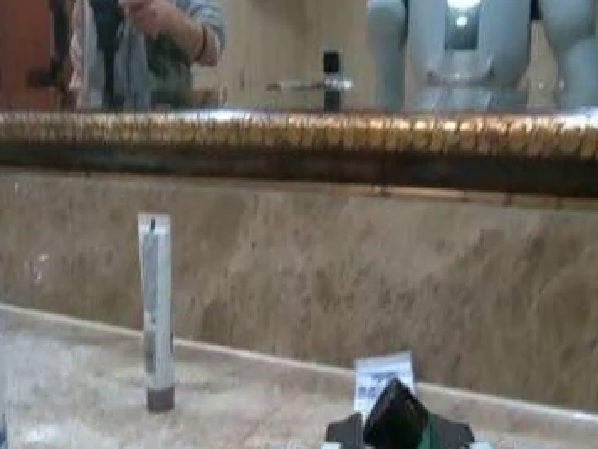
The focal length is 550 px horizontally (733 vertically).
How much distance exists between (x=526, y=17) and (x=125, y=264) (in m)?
0.974

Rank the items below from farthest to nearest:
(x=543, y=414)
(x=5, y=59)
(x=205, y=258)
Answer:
(x=5, y=59) → (x=205, y=258) → (x=543, y=414)

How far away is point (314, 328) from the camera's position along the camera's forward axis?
1.698 feet

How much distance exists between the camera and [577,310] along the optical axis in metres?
0.409

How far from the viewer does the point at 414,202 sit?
0.467m

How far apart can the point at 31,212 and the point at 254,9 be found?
222.2 cm

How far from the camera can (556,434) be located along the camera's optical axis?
1.266ft

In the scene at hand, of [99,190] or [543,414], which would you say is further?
[99,190]

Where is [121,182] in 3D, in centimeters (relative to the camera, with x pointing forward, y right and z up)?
(61.8, -18.7, 3.3)

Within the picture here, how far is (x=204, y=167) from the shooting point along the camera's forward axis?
56.5 centimetres

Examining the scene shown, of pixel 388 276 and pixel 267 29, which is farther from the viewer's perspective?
pixel 267 29

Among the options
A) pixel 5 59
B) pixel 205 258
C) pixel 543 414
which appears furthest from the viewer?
pixel 5 59

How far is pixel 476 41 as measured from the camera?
1.190 meters

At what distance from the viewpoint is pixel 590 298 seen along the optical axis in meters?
0.404

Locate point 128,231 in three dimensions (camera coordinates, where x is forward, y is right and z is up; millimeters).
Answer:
(617, -181, -7)

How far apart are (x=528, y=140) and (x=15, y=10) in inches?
102.46

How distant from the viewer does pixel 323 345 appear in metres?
0.515

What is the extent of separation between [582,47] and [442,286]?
35.59 inches

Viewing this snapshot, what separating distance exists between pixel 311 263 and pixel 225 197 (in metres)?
0.104

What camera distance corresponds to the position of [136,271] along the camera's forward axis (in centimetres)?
61.6

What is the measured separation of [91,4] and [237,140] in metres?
1.353

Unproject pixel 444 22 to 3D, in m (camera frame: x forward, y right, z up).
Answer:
(1.223, 0.331, 0.342)

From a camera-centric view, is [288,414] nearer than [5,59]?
Yes
